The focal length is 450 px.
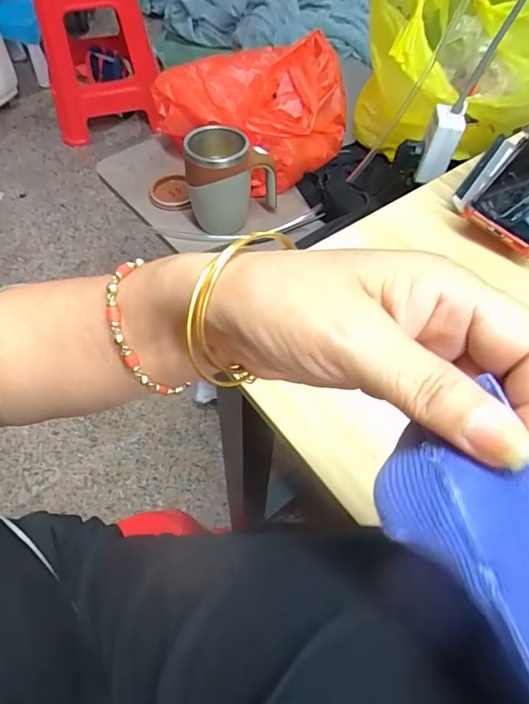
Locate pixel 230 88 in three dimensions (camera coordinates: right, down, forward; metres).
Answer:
(-0.052, -0.407, 0.703)

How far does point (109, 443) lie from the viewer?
3.504 ft

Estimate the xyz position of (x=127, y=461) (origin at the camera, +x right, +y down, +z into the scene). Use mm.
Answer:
(-314, 251, 1041)

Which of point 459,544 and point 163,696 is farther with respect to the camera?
point 163,696

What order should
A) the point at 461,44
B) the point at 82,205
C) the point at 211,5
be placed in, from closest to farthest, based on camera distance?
the point at 461,44, the point at 82,205, the point at 211,5

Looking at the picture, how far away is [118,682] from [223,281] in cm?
21.2

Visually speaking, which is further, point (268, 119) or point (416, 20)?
point (268, 119)

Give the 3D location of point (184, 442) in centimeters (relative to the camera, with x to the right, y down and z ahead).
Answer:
(-19.0, 21.5, 107.6)

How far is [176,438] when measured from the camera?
1.084 meters

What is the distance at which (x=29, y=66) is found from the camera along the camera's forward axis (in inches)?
74.32

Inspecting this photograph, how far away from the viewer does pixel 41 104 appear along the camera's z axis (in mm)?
1764

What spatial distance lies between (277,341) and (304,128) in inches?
24.28

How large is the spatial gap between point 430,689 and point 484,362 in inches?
4.63

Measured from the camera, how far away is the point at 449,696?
0.518ft

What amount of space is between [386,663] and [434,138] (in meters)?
0.591

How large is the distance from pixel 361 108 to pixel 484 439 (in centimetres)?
76.0

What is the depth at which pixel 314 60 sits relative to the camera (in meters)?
0.688

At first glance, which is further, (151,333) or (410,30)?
(410,30)

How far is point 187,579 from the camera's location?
0.780ft

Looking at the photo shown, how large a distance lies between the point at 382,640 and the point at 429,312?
127mm

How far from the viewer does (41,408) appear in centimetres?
27.0

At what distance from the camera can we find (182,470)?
103.4 cm

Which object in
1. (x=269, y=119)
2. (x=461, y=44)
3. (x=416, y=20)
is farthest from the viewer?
(x=461, y=44)
